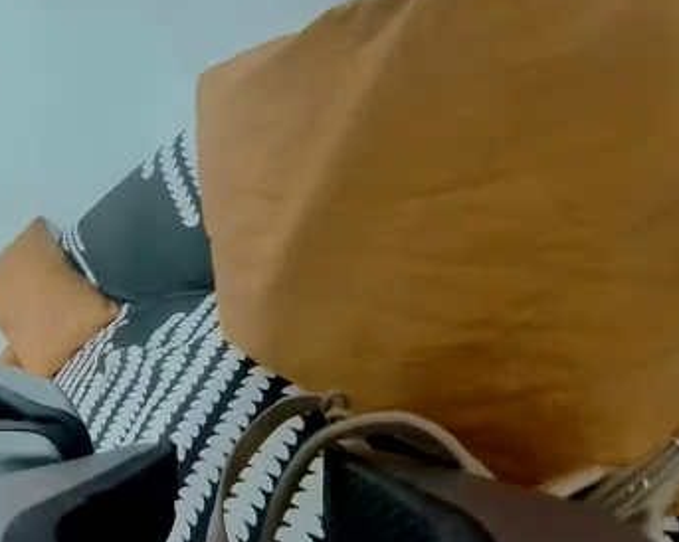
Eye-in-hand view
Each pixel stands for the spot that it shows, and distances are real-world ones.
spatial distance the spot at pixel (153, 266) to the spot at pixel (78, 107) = 0.439 metres
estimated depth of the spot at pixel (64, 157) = 0.573 metres
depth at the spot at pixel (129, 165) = 0.580 metres
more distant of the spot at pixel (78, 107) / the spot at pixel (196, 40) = The spot at pixel (78, 107)
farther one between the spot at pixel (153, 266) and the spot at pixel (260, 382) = The spot at pixel (153, 266)
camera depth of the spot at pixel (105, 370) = 0.482 metres
